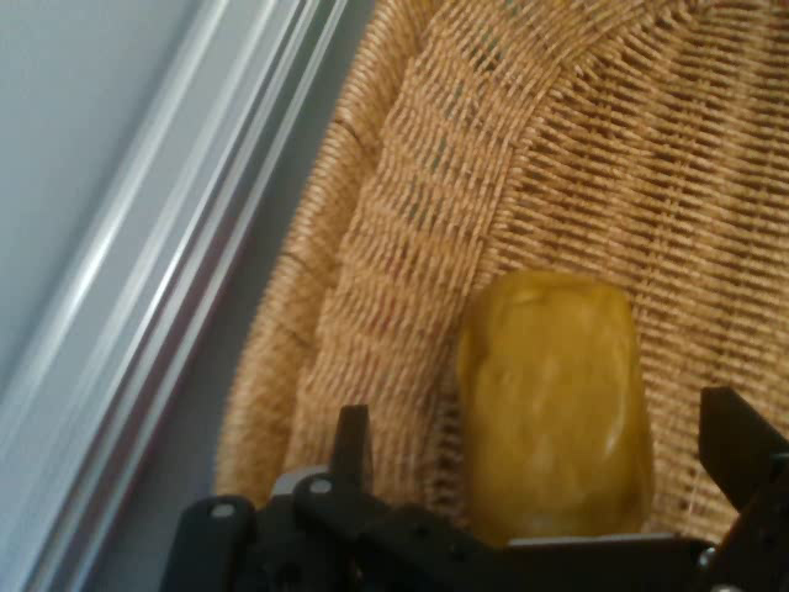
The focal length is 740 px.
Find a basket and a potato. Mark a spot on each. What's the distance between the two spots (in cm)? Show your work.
Basket: pixel (407, 222), depth ≈ 27.0 cm
Potato: pixel (555, 400), depth ≈ 21.6 cm
Offset in the image plane ≈ 7.1 cm
Depth offset = 27.0 - 21.6 = 5.4 cm
Straight-line distance = √(offset in the image plane² + depth offset²) = √(7.1² + 5.4²) = 8.9 cm
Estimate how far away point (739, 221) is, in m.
0.263
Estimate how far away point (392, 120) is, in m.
0.262
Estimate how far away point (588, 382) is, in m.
0.216
